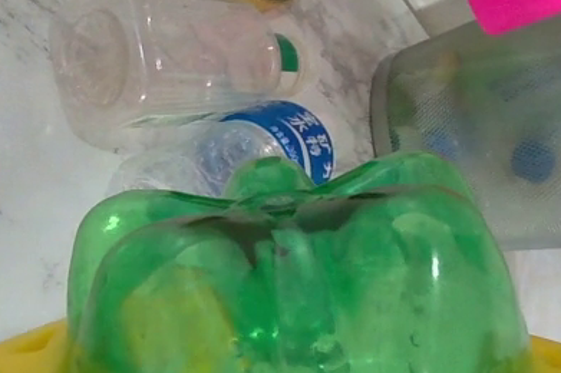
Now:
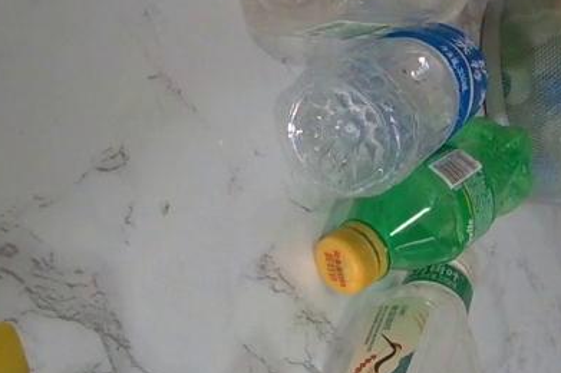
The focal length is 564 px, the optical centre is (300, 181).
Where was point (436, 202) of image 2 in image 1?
hidden
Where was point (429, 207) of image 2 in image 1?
hidden
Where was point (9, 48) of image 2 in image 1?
out of view
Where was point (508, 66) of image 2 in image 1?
[395, 125]
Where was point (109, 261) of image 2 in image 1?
out of view
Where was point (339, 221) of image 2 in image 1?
hidden
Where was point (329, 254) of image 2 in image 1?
hidden
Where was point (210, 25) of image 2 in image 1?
[20, 128]
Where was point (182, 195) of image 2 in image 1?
out of view
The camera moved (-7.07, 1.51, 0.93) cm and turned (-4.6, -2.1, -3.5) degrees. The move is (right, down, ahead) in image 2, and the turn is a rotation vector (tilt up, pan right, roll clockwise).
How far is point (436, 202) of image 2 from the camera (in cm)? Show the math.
In image 1: hidden, so can't triangulate
Depth ≈ 27.6 cm
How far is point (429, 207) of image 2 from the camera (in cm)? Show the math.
In image 1: hidden, so can't triangulate
Depth ≈ 27.5 cm
